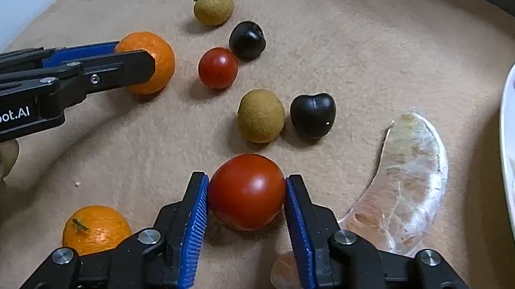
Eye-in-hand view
Prompt: Is pulling the large orange near <150, 42> to the left in the photo a way to move it away from the red tomato near <247, 188>?
Response: yes

Prompt: If paper is unrolled rightward across the image from beyond both, which of the red tomato near <247, 188> or the large orange near <150, 42> vanishes under it first?
Response: the large orange

Prompt: If both were identical tools, which would look larger to this wrist camera, the red tomato near <247, 188> or the large orange near <150, 42>?
Response: the red tomato

Prompt: Seen through the back of a slide of this image, which side holds the tan cloth near <357, 25>, left or right?
Response: left

